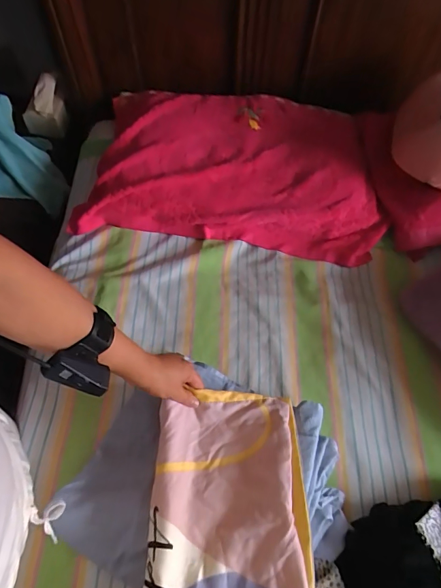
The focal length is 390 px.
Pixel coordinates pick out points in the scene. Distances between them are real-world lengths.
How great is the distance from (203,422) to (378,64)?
1.04 metres

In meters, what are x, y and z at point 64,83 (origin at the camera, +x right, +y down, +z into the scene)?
(-0.377, -0.507, 0.977)

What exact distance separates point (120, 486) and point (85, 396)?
20.7cm

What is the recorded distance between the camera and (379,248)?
0.85m

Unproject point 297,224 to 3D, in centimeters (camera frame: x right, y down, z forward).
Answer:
(16.4, -14.7, 83.6)

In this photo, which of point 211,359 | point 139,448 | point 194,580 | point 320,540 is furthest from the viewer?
point 211,359

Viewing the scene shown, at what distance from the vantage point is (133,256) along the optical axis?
0.83 meters

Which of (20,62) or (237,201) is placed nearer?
(237,201)

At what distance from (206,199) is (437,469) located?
0.65m

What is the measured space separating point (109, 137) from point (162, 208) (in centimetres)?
30.6

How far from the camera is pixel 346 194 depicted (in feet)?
2.78

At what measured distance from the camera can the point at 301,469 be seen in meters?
0.55

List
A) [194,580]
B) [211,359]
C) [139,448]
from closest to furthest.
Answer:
[194,580], [139,448], [211,359]

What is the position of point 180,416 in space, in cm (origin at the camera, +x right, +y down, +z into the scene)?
(-6.1, 18.7, 58.0)

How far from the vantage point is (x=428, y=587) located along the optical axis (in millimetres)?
489

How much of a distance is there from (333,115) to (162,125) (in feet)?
1.41

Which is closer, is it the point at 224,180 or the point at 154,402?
the point at 154,402

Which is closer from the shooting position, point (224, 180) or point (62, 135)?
point (224, 180)

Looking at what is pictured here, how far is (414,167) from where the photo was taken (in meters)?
0.81

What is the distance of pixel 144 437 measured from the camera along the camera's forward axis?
628 mm

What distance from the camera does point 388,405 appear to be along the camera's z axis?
0.68 m

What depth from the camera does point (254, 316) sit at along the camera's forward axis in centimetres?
77.3

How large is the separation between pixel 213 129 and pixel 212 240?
11.00 inches
